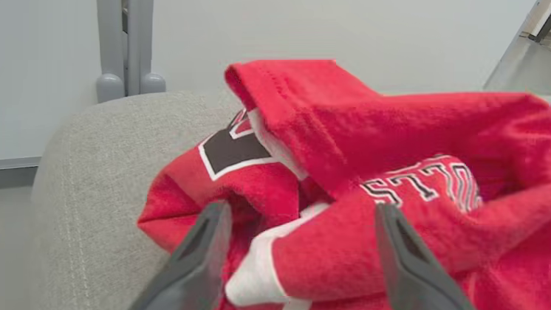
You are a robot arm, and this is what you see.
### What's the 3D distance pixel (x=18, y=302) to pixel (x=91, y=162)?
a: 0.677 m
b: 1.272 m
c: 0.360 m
c

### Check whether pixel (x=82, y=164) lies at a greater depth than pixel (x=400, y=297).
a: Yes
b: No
a

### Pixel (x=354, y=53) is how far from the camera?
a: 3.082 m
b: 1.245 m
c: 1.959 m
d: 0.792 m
d

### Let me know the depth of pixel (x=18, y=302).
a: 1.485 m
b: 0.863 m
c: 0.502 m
c

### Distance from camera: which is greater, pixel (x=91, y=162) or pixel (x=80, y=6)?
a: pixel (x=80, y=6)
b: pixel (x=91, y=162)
a

